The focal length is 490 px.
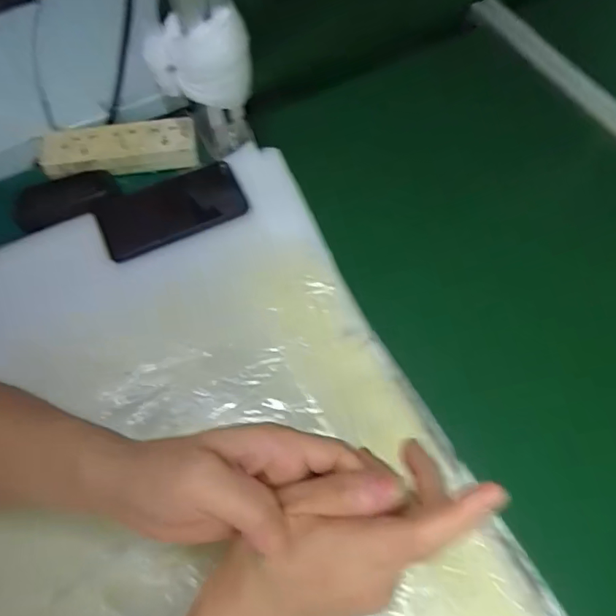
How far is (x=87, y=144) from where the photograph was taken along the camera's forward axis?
0.58 m

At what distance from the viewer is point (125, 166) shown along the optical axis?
0.57 metres

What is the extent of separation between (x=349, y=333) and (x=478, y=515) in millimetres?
271

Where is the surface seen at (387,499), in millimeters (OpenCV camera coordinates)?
(38, 92, 237)

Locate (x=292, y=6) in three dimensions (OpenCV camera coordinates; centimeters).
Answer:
(-2.4, -46.2, 75.5)

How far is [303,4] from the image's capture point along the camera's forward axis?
0.76m

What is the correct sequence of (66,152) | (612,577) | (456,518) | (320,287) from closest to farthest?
(456,518)
(320,287)
(66,152)
(612,577)

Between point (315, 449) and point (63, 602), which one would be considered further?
point (63, 602)

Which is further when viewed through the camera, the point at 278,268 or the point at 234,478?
the point at 278,268

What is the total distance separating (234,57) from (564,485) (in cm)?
70.4

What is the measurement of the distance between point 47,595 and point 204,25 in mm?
505

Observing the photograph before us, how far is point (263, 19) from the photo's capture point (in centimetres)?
76.7

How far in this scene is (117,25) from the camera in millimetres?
752

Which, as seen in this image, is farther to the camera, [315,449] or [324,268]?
[324,268]

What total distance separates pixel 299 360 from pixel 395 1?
61.3cm

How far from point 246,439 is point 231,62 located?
1.238ft

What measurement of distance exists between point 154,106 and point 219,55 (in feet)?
0.61

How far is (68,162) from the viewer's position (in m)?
0.56

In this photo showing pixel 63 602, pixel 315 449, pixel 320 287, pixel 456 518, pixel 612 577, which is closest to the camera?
pixel 456 518

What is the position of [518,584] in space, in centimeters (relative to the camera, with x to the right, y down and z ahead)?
(16.3, 21.4, 38.2)

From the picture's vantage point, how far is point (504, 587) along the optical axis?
379 mm

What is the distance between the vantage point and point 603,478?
692 mm

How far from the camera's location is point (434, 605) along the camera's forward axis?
0.37 meters
